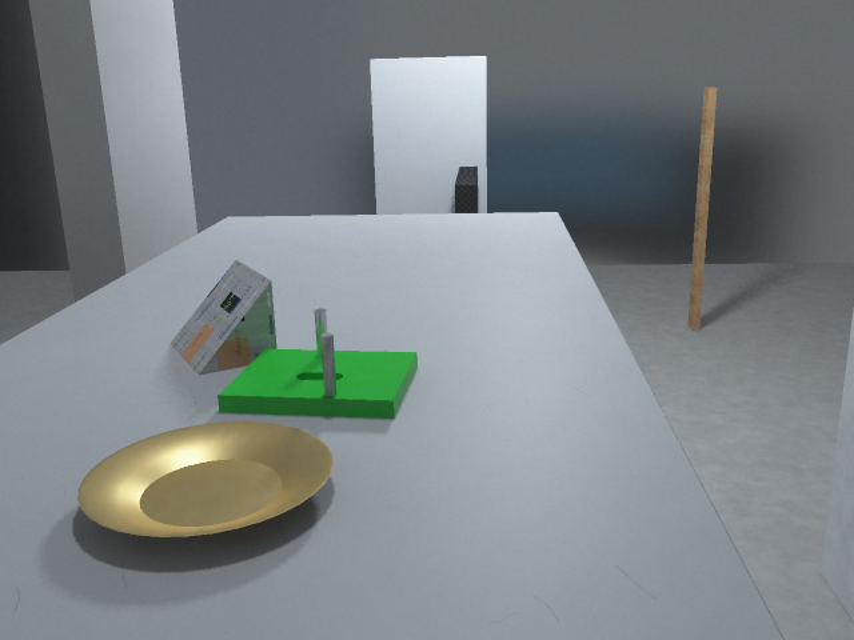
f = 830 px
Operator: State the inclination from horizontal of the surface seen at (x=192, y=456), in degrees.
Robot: Around 24 deg
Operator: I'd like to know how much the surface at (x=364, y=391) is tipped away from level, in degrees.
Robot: Around 0 deg
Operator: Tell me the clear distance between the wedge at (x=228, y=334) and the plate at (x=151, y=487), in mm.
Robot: Around 173 mm
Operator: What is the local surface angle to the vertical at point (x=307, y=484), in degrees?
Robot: Around 68 deg
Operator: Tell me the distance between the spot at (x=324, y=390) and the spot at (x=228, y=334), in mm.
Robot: Around 164 mm
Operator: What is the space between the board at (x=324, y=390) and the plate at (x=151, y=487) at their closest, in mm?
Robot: Around 59 mm
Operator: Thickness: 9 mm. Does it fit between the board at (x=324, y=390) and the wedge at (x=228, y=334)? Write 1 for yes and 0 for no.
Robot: 0
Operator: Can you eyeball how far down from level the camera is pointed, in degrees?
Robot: Around 17 deg
